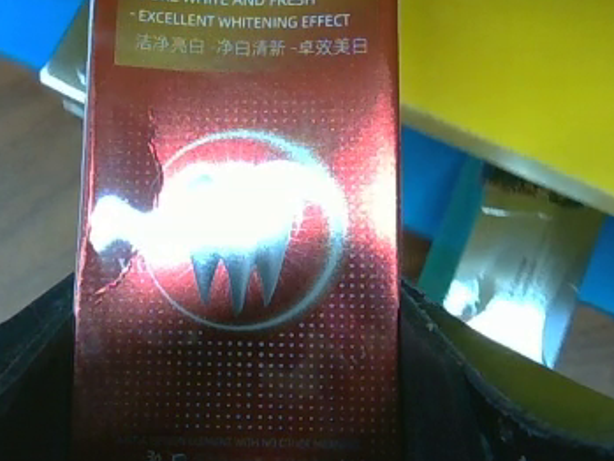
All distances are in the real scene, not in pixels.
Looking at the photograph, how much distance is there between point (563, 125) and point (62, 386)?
0.425 ft

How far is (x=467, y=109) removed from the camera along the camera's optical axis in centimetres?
16.9

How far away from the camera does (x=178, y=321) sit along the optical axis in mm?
110

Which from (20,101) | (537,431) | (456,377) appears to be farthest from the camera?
(20,101)

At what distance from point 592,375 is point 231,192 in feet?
0.842

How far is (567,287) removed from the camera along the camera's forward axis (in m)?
0.264

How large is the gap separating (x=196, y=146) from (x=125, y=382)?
0.040m

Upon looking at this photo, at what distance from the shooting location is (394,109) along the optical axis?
0.119 meters

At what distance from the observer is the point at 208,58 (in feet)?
0.379

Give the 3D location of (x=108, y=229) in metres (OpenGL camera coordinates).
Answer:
(-0.033, 0.000, -0.111)

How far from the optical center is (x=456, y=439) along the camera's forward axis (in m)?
0.087

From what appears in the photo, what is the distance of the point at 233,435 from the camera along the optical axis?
0.358ft

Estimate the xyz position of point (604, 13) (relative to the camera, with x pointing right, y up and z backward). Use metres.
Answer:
(0.073, 0.054, -0.176)

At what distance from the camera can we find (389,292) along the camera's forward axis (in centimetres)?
11.5

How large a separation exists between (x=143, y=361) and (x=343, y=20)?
0.066 metres

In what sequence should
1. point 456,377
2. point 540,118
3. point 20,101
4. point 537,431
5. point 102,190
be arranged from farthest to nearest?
point 20,101, point 540,118, point 102,190, point 456,377, point 537,431

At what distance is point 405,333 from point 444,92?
0.077 meters

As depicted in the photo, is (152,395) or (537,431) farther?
(152,395)

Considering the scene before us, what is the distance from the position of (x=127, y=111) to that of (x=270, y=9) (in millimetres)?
30

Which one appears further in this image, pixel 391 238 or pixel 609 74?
pixel 609 74

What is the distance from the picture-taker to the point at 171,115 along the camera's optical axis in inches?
4.48

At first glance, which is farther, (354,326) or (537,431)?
(354,326)

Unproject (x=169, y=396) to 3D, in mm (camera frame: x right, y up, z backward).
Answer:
(-22, -26, -109)
